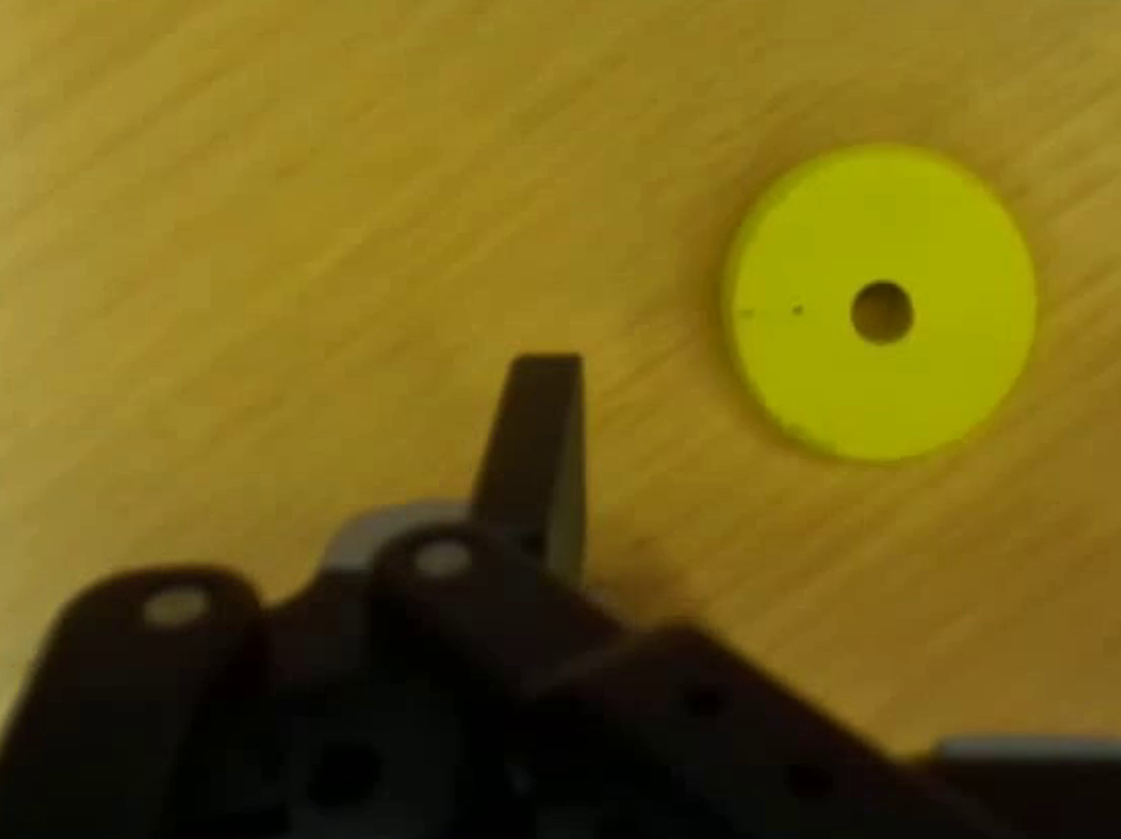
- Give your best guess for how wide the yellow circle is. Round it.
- Somewhere near 4 centimeters.
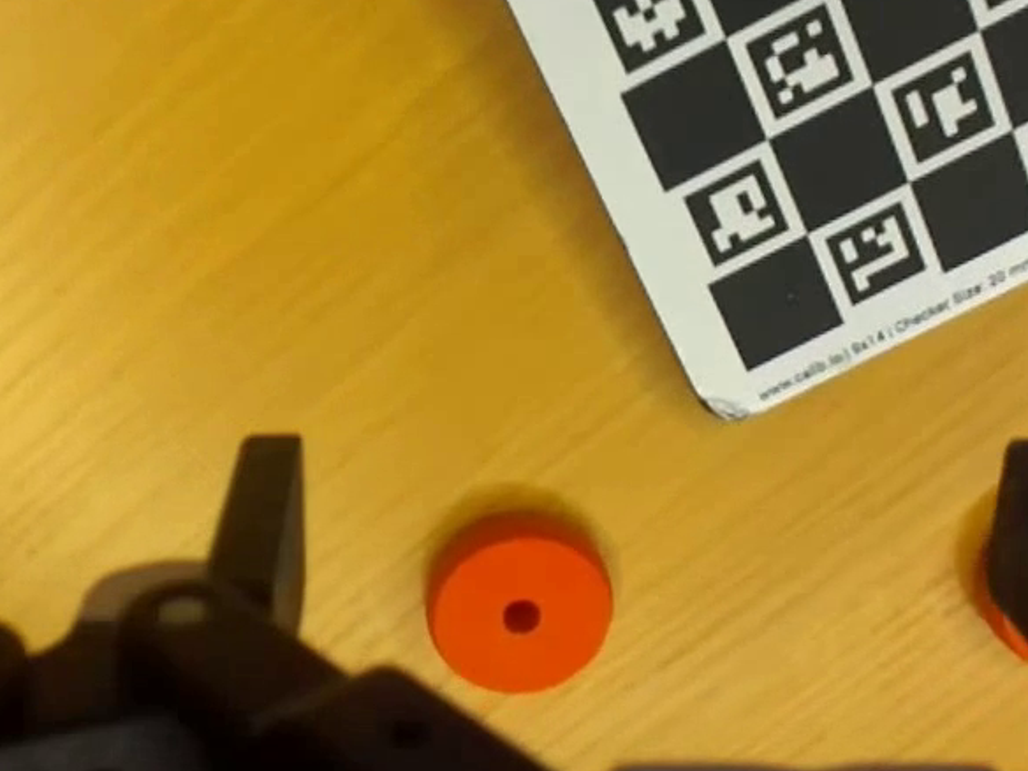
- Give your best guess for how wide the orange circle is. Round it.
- Somewhere near 4 centimeters.
